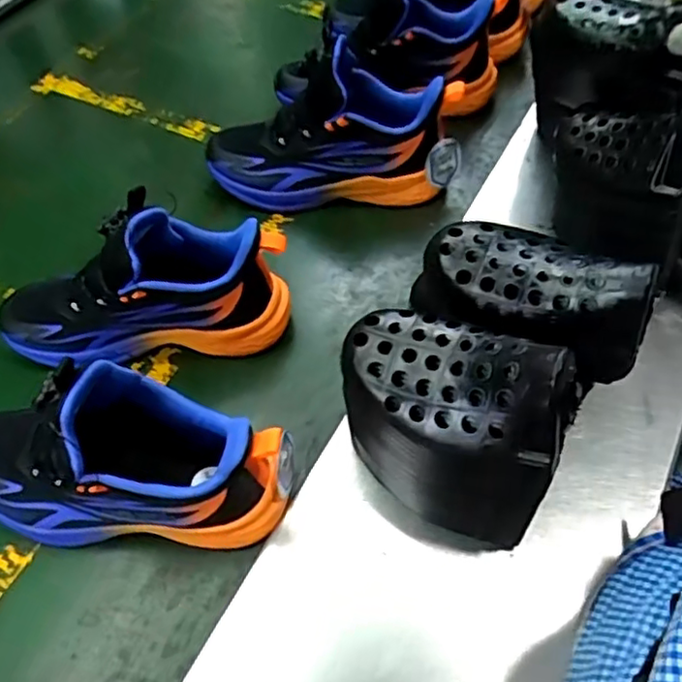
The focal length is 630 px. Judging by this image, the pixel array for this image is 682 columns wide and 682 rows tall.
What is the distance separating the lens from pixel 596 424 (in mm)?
495

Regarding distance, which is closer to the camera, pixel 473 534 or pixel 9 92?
pixel 473 534

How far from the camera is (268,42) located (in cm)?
102.3

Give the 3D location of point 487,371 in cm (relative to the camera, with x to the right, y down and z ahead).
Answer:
(8.5, 1.8, 36.8)

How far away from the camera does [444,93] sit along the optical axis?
623mm

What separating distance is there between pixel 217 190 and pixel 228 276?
0.802 feet

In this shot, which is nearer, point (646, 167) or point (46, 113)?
point (646, 167)

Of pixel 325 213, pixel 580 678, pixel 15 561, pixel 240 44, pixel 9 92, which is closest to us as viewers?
pixel 580 678

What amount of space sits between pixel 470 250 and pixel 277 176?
12.02 inches

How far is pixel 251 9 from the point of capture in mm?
993

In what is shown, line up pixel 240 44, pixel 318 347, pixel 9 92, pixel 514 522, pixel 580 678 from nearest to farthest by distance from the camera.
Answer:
pixel 580 678
pixel 514 522
pixel 318 347
pixel 240 44
pixel 9 92

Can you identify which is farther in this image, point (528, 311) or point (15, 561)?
point (15, 561)

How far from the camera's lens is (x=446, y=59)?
0.738m

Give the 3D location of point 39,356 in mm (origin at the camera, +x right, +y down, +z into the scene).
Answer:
(-272, 14, 573)

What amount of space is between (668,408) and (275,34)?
82.1 centimetres

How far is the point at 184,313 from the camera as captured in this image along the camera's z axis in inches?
20.82

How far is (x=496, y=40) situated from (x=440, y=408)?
62.3 cm

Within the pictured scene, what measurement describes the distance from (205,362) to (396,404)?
25.1cm

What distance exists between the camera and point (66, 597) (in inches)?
18.49

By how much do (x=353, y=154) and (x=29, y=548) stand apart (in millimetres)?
455

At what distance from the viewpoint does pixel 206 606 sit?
455mm

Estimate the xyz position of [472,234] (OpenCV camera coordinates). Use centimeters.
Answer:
(9.0, -7.2, 43.4)

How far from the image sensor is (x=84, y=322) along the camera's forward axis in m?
0.538
